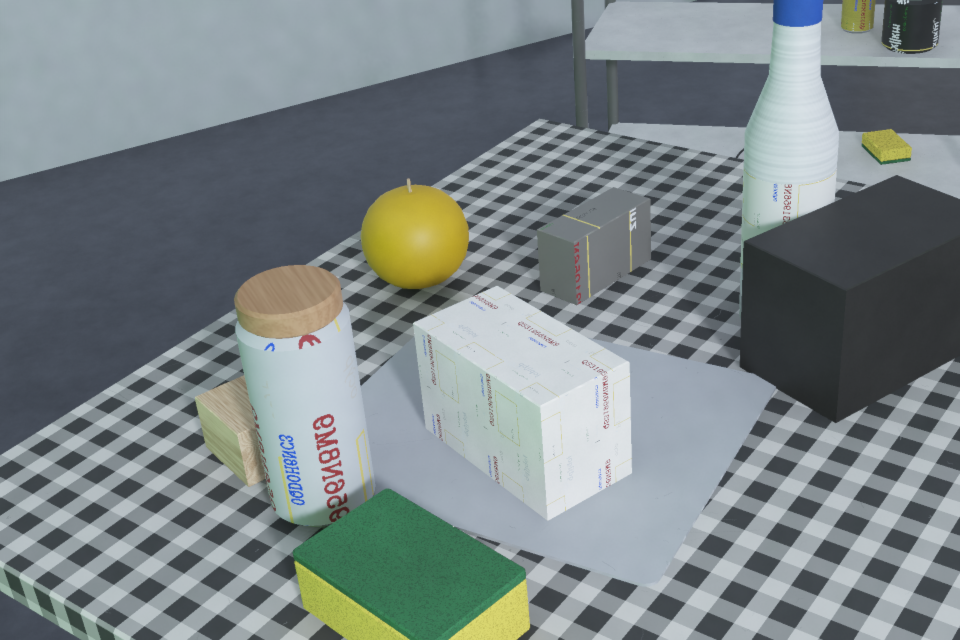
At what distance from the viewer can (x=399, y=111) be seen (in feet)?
11.014

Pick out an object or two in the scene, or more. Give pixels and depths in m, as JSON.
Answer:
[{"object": "box", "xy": [594, 245], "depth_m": 0.931}]

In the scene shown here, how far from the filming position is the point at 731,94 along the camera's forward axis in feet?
10.760

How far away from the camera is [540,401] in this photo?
0.694m

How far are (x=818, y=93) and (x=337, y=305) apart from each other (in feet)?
1.121

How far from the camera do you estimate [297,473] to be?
71.6 cm

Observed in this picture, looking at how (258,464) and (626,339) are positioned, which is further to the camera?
(626,339)

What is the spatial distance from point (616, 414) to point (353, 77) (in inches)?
114.04

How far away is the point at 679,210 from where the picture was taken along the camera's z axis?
3.473ft

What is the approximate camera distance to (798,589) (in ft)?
2.205

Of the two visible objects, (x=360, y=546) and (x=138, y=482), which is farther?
(x=138, y=482)

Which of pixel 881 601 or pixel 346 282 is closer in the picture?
pixel 881 601

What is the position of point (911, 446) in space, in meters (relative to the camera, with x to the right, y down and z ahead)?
(0.258, 0.076, 0.768)

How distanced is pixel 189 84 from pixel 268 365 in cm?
275.8

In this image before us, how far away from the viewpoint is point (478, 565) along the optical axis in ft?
2.121

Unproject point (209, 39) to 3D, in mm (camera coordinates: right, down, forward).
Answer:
(-689, -714, 3266)

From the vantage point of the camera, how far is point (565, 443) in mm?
714

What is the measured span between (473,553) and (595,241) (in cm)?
33.8
